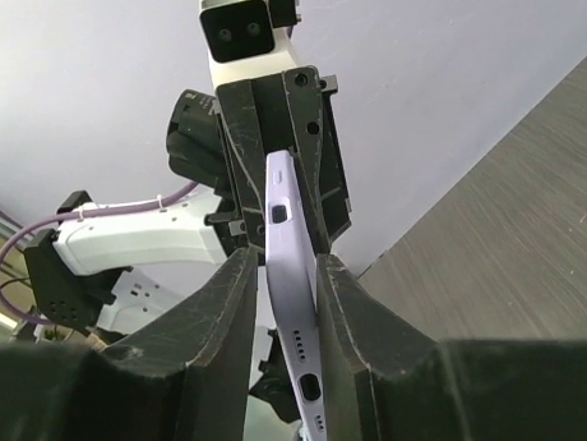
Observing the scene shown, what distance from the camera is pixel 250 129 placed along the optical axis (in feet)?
0.939

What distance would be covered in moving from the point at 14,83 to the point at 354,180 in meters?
0.552

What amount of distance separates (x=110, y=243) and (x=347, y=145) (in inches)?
17.67

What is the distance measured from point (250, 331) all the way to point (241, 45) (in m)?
0.232

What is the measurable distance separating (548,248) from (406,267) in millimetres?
236

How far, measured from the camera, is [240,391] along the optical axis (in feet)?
0.343

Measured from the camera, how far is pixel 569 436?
0.030 m

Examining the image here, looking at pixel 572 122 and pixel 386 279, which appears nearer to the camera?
pixel 572 122

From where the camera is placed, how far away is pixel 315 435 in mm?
155

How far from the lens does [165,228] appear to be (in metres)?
0.451

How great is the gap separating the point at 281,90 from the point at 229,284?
0.211 meters

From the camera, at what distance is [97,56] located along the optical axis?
2.393ft

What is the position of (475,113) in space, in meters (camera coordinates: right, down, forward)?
(0.290, -0.171, 0.788)

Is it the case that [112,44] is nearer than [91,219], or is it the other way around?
[91,219]

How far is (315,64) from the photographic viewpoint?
0.749 meters

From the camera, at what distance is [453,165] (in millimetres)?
829

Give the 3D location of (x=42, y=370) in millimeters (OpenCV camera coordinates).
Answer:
(-17, 10, 33)

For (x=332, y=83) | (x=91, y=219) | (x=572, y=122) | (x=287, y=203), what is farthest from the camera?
(x=572, y=122)

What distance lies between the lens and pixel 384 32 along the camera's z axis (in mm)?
729

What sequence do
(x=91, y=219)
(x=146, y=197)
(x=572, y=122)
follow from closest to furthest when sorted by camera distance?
1. (x=91, y=219)
2. (x=572, y=122)
3. (x=146, y=197)

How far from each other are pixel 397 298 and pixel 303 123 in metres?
0.491

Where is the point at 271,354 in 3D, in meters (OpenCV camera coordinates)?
(-0.026, 0.155, 0.586)

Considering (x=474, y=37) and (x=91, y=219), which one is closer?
(x=91, y=219)
